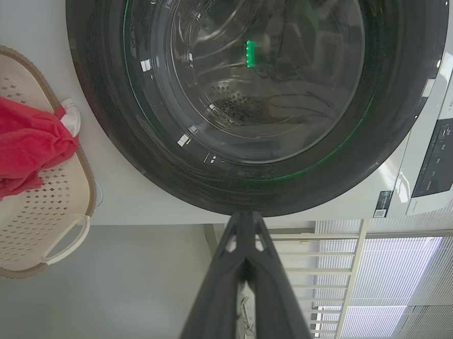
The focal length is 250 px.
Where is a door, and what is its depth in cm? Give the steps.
Pixel: (394, 117)
Opposite edges: (91, 108), (421, 108)
Span in pixels = 421 - 91 = 330 px
Actual span: about 46.2 cm
Depth = focal length * actual span / span in pixels = 250 * 46.2 / 330 = 35.0 cm
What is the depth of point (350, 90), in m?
0.37
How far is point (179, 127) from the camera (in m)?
0.41
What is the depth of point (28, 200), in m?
0.45
